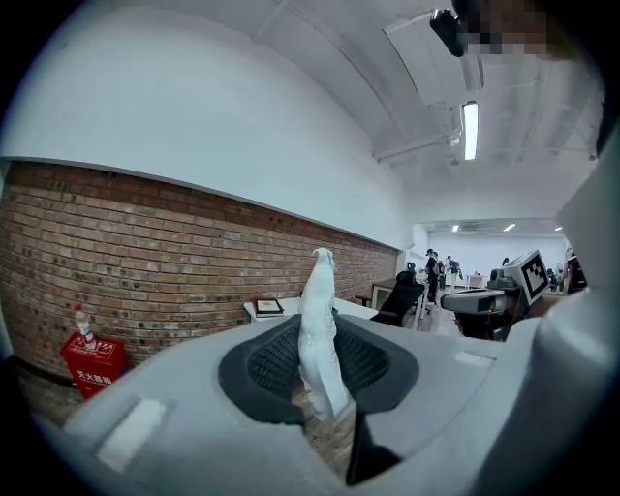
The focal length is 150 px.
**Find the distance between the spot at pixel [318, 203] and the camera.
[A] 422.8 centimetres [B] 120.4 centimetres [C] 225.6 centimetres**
[B]

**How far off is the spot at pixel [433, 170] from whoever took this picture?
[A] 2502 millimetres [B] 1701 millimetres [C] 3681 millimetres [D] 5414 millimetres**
[A]

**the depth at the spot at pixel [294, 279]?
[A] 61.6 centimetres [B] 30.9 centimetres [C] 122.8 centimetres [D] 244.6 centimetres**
[C]

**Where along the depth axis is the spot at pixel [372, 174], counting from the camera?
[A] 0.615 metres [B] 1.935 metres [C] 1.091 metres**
[B]

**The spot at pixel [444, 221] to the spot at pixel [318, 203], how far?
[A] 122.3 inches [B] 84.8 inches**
[A]

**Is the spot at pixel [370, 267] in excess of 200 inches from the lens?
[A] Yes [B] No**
[B]

